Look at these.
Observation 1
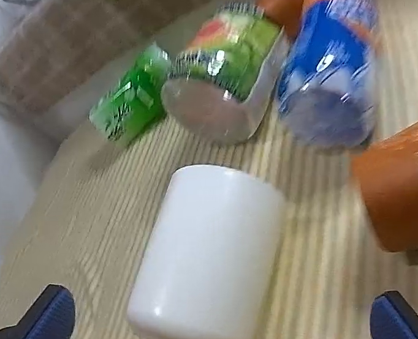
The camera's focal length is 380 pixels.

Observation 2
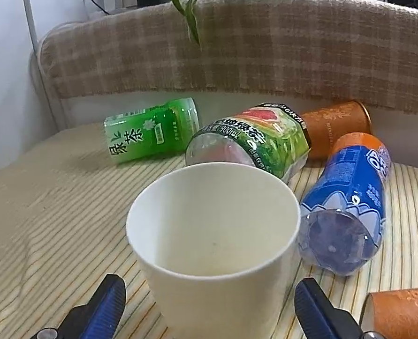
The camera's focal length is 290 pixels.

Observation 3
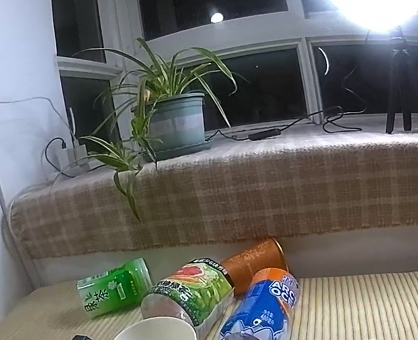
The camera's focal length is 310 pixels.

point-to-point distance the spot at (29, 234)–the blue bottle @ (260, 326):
55.0 cm
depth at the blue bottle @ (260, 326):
26.4 cm
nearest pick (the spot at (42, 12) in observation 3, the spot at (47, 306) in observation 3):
the spot at (47, 306) in observation 3
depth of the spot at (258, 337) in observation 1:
20.7 cm
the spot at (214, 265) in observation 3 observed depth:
38.6 cm
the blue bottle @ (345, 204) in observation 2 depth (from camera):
16.7 cm
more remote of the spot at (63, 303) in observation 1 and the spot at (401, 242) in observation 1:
the spot at (401, 242) in observation 1
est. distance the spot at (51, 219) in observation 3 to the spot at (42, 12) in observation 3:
66.7 cm
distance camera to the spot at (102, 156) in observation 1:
49.1 cm
